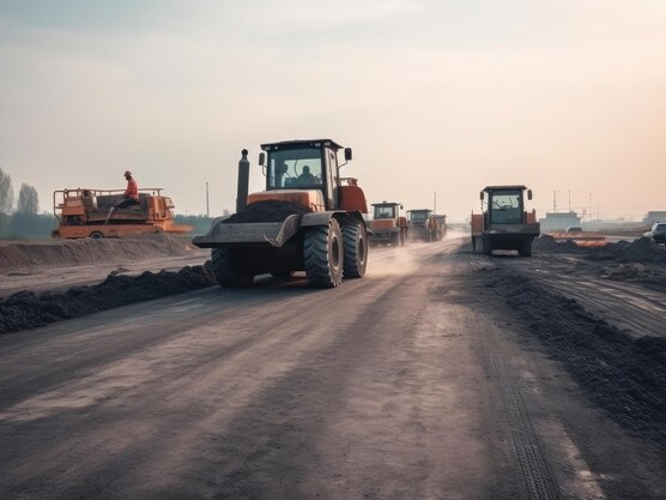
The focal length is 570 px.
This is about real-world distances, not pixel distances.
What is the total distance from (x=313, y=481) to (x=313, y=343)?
3424 millimetres

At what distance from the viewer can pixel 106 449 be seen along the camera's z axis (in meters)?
3.46

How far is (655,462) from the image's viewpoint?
339 centimetres

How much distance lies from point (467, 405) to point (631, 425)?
112 cm

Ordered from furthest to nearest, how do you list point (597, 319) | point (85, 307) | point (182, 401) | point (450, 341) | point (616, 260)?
point (616, 260)
point (85, 307)
point (597, 319)
point (450, 341)
point (182, 401)

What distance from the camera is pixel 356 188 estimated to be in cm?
1419

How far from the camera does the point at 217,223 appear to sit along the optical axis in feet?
37.5

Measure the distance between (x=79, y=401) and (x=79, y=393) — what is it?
8.2 inches

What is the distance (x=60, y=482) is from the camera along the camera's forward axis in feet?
9.91

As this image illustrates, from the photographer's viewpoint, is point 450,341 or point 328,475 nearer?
point 328,475

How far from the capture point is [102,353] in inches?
239

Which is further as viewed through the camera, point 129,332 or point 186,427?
point 129,332

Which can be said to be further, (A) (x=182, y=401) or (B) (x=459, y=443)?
(A) (x=182, y=401)

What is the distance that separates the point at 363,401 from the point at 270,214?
731 cm

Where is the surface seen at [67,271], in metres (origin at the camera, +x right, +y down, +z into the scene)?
(-8.67, 0.70, 18.49)

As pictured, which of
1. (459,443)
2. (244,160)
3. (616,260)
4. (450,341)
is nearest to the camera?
(459,443)

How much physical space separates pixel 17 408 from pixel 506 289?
30.5 feet

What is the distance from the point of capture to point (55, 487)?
117 inches

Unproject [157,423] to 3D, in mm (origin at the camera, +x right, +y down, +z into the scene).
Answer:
(-1206, 1193, 3892)

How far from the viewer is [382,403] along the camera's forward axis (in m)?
4.35

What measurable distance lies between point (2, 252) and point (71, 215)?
685 cm

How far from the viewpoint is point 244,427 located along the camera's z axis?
3840mm

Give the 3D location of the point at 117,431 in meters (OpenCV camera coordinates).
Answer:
(-1.43, 1.20, 3.75)
